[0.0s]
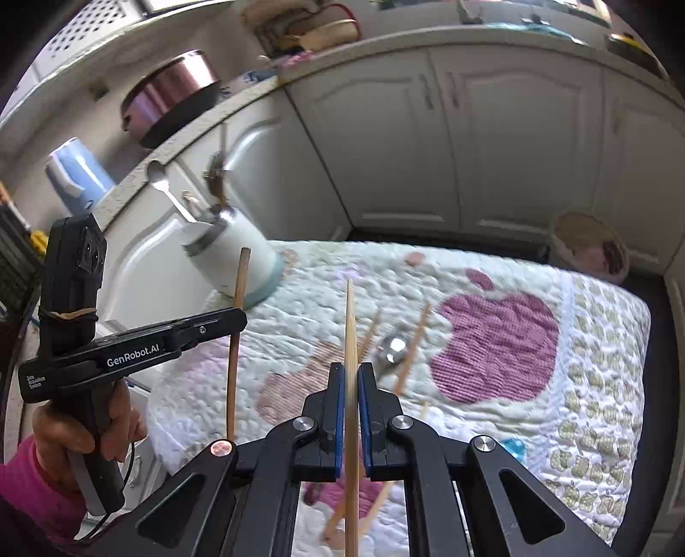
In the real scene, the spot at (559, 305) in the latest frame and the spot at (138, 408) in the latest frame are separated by seventy-six centimetres, point to point.
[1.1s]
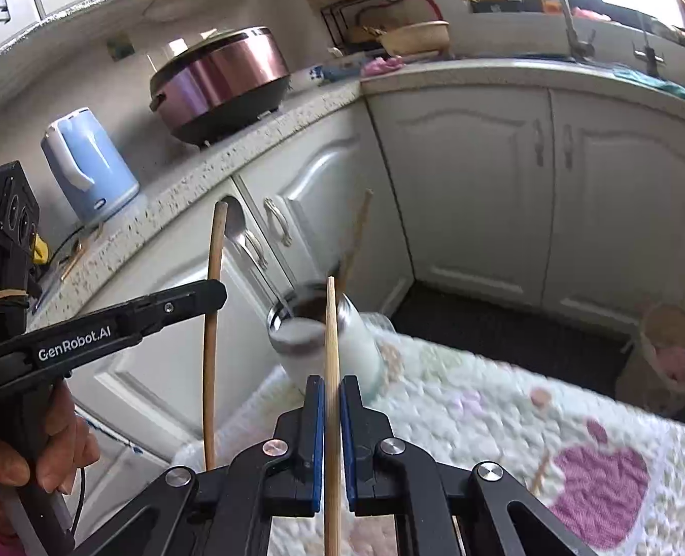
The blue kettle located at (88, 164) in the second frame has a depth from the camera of forty-two centimetres.
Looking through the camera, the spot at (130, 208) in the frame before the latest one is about thirty-seven centimetres away.
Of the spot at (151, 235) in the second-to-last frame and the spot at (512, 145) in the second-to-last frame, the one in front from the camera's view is the spot at (151, 235) in the second-to-last frame.
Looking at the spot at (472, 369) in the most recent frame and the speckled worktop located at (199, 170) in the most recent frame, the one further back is the speckled worktop located at (199, 170) in the most recent frame.
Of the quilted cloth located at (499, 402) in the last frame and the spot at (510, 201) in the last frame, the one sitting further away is the spot at (510, 201) in the last frame.
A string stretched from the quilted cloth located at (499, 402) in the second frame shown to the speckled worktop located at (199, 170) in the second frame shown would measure fifty centimetres.
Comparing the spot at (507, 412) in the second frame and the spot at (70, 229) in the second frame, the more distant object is the spot at (70, 229) in the second frame.
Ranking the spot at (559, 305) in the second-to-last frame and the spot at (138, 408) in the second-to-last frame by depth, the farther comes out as the spot at (138, 408) in the second-to-last frame.
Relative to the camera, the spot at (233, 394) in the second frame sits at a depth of fifty-six centimetres.
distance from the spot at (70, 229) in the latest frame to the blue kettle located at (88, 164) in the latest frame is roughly twenty-nine centimetres
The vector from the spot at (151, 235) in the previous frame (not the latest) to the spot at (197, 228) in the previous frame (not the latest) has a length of twenty-nine centimetres.
